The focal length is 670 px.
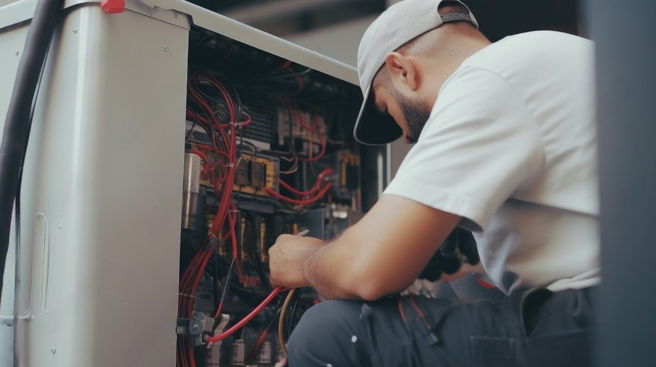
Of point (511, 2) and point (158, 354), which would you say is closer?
point (158, 354)

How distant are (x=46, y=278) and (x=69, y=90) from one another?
0.34 metres

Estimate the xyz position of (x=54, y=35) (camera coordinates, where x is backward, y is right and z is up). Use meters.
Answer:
(-1.27, -0.52, 0.28)

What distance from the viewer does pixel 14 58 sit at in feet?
4.42

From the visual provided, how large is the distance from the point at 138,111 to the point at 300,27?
745 mm

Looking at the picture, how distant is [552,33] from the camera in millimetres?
1041

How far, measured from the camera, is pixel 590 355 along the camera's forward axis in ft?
1.51

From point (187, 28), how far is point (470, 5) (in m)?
1.06

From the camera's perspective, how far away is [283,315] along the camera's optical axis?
141cm

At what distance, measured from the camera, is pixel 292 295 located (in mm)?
1495

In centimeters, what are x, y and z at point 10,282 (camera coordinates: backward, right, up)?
(-127, -60, -19)

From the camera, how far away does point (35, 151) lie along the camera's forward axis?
127 centimetres

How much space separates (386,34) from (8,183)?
73 centimetres

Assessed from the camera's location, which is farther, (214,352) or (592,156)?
(214,352)

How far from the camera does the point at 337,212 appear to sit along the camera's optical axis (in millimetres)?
1850

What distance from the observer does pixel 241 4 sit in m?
1.74

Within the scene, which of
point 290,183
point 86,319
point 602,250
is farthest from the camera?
point 290,183

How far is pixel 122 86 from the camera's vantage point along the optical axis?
1232mm

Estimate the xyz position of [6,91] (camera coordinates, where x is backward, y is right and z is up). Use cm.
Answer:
(-136, -65, 19)

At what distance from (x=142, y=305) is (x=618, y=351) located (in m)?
0.96

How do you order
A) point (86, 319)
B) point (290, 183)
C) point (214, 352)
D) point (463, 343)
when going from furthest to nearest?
point (290, 183) → point (214, 352) → point (86, 319) → point (463, 343)

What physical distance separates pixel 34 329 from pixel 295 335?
53 cm

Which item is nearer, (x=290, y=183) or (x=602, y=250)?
(x=602, y=250)
